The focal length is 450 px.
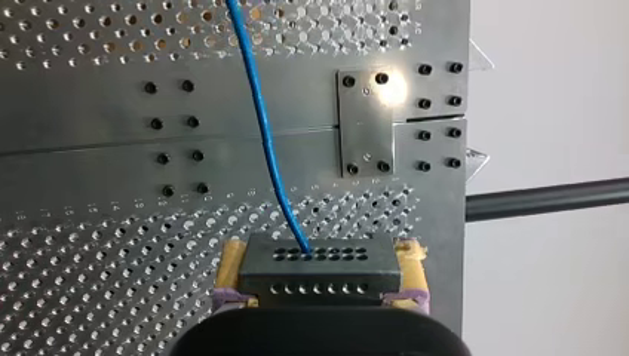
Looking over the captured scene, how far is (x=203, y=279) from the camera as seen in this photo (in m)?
0.432

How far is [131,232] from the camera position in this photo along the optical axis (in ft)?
1.343

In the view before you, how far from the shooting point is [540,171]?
49.1cm

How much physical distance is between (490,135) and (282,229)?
23.8 centimetres

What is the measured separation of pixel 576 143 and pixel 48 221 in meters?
0.527

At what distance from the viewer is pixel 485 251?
19.88 inches

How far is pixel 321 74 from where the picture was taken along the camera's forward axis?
39.8cm

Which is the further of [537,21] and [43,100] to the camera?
[537,21]

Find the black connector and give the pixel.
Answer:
(319,284)

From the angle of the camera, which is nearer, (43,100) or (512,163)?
(43,100)

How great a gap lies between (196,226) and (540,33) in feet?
1.239

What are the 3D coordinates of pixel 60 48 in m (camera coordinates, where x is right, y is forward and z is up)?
(-0.208, 0.363, 0.115)

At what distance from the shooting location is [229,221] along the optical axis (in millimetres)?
422

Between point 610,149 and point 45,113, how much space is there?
0.561 m

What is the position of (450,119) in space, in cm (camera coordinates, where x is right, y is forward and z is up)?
(12.8, 42.7, 6.8)

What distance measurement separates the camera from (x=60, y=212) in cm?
39.5

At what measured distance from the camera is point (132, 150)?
15.38 inches

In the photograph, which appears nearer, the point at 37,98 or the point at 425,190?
the point at 37,98
